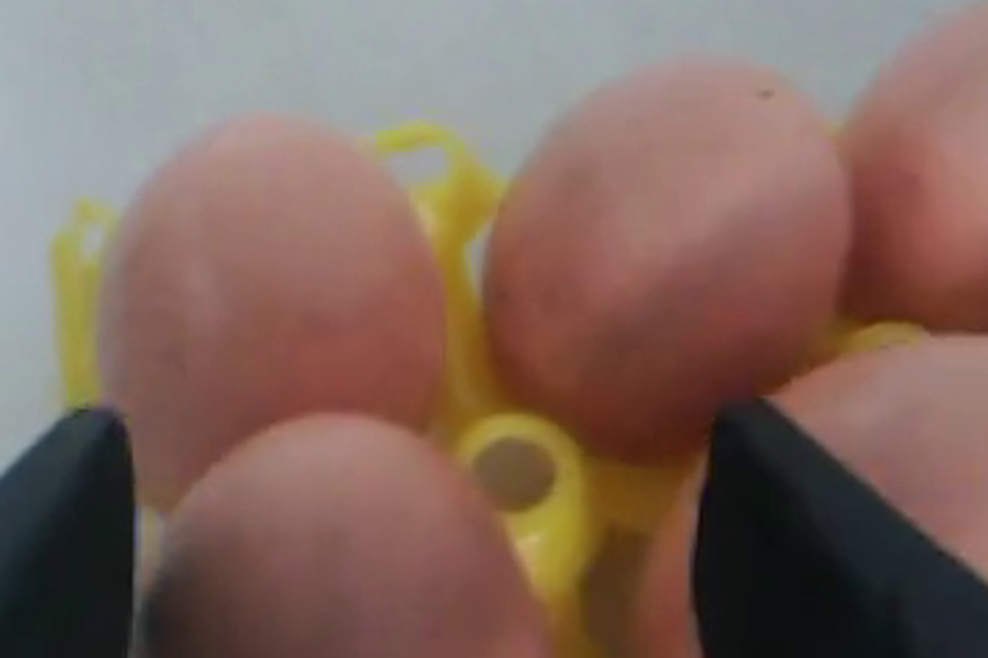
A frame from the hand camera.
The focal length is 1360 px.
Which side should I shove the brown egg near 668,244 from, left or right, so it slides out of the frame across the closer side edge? left
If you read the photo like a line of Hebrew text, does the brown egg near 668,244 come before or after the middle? before
